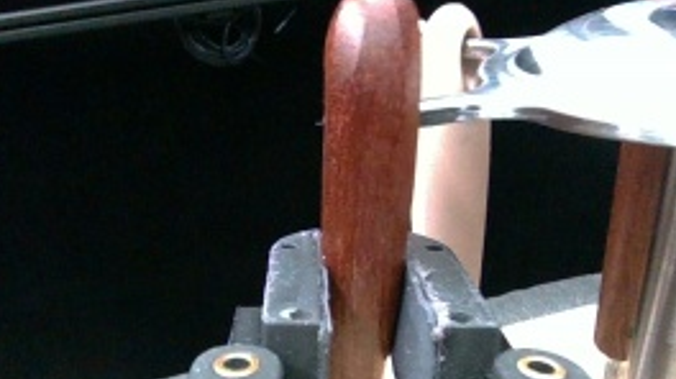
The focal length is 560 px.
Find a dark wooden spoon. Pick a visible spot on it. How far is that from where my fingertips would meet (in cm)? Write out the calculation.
Where the fingertips would meet: pixel (345, 267), depth ≈ 11.2 cm
Dark wooden spoon: pixel (370, 170), depth ≈ 8.4 cm
Ahead = object depth - fingertip depth = 8.4 - 11.2 = -2.8 cm
Right of the fingertips ≈ 0.2 cm
Down from the fingertips ≈ -1.6 cm
Straight-line distance = √(ahead² + right² + down²) = √((-2.8)² + 0.2² + (-1.6)²) = 3.2 cm
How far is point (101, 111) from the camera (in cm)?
100.7
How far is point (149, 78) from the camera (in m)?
0.996
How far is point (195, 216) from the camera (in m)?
1.139
